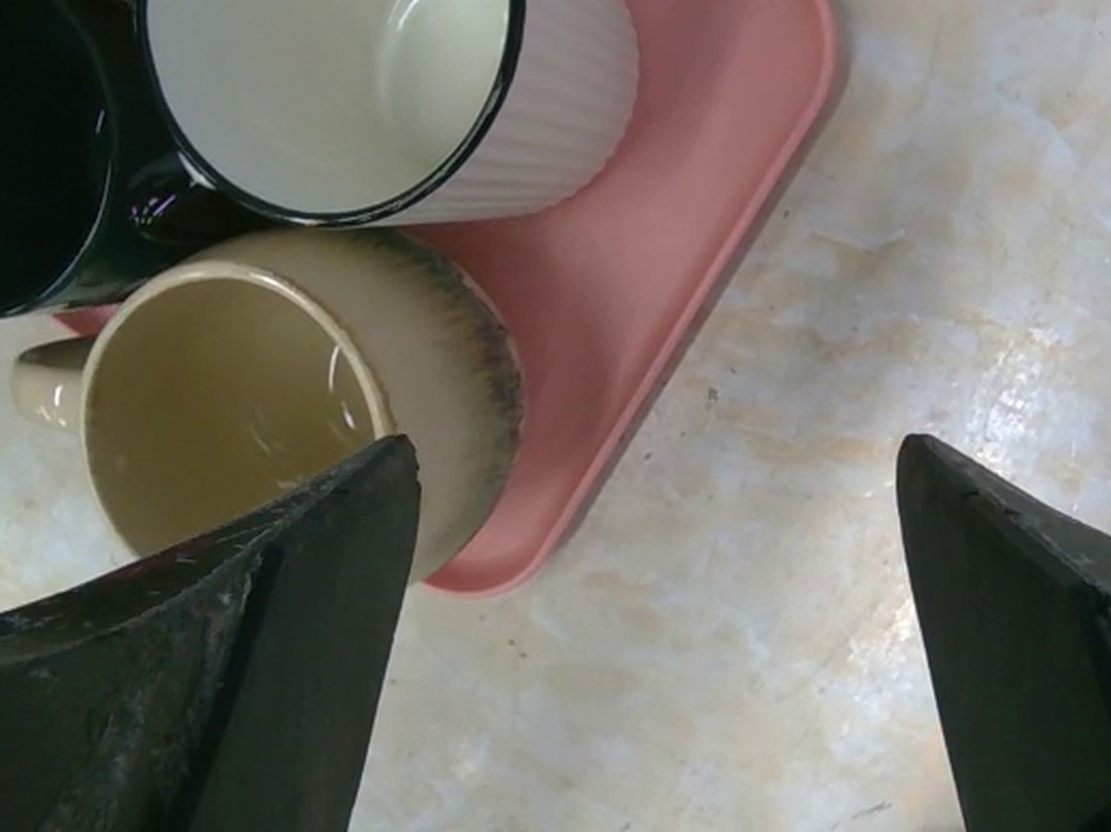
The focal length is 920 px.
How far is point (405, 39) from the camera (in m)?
0.287
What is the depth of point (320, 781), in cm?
10.5
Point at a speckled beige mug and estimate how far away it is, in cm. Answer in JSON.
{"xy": [377, 330], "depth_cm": 20.6}
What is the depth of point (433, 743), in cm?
31.5
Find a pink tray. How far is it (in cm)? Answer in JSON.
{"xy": [603, 273], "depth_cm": 28.0}
